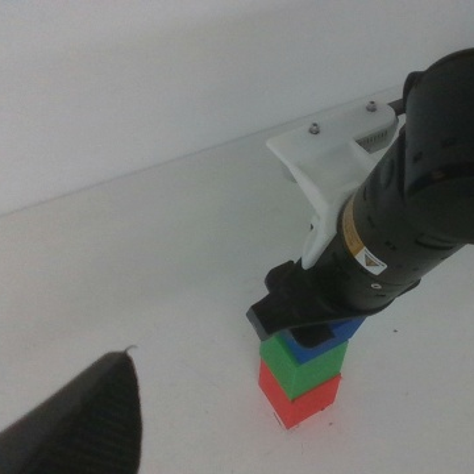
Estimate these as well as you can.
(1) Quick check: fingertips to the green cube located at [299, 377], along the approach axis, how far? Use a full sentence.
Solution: The green cube located at [299, 377] lies ahead of the gripper tips, along the gripper axis, by 28.4 centimeters.
